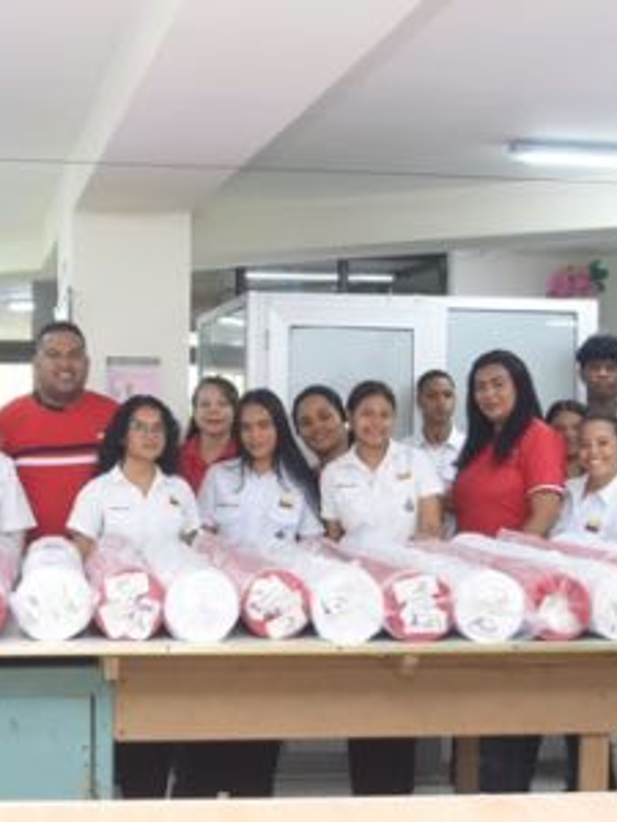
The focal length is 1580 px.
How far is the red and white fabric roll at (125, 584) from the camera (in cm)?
292.8
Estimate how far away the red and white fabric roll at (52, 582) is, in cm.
292.0
